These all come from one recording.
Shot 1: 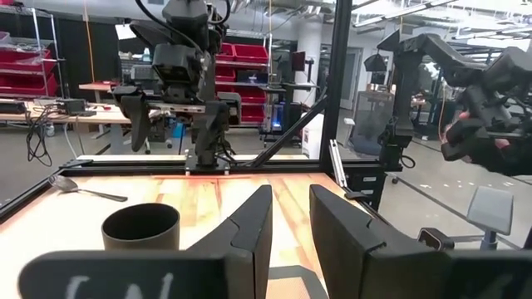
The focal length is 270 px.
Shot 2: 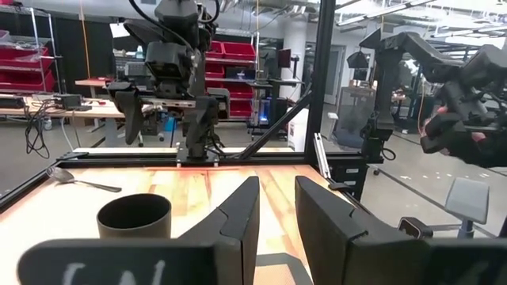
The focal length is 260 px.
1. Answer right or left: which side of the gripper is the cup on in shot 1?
Left
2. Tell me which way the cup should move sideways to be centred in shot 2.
Right
